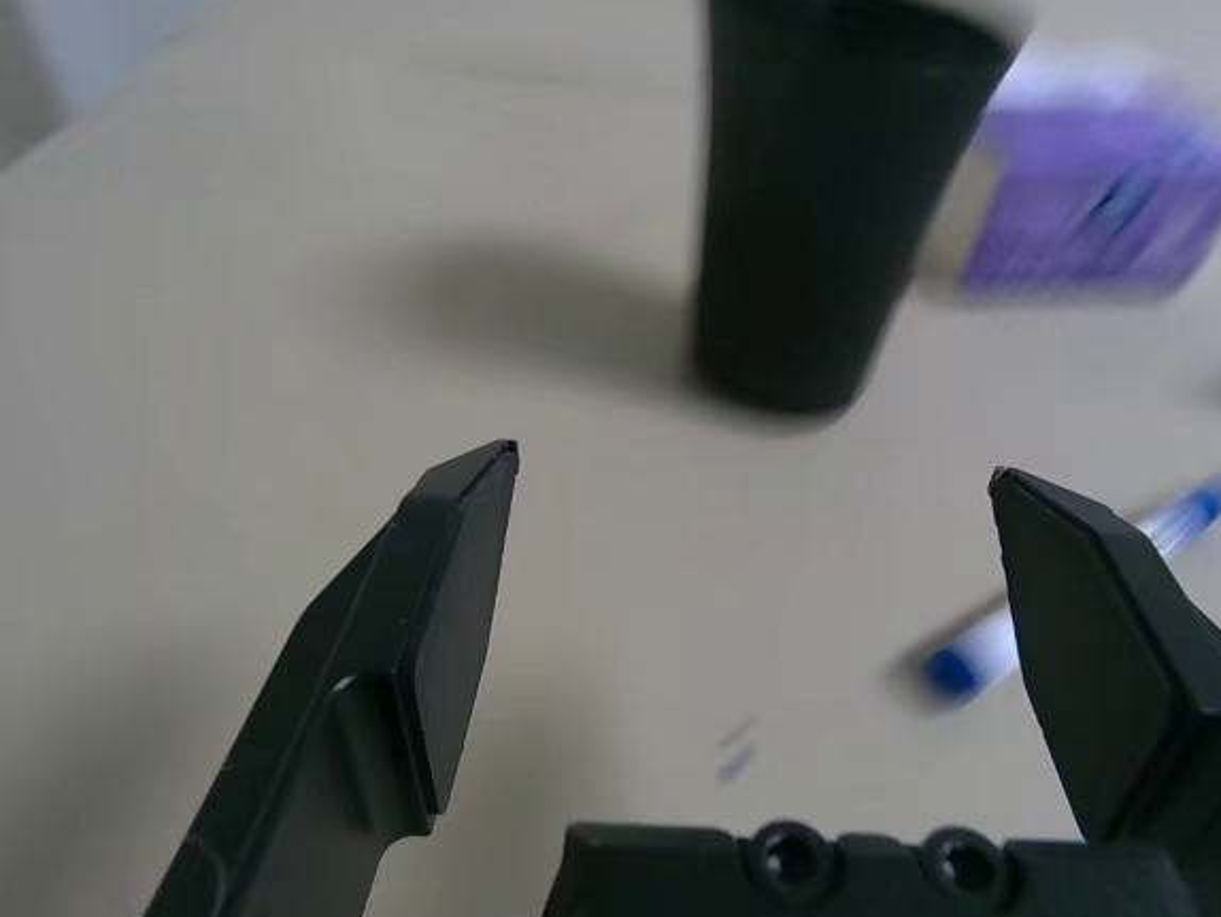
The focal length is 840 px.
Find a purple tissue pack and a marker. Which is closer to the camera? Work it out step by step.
Purple tissue pack: at (1079, 198), depth: about 31.7 cm
Marker: at (981, 656), depth: about 20.2 cm
Compare the depths: 20.2 < 31.7
Closer: marker
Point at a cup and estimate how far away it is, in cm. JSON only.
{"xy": [858, 60], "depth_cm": 18.3}
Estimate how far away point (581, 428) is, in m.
0.264
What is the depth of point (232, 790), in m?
0.066
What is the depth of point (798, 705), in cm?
20.0
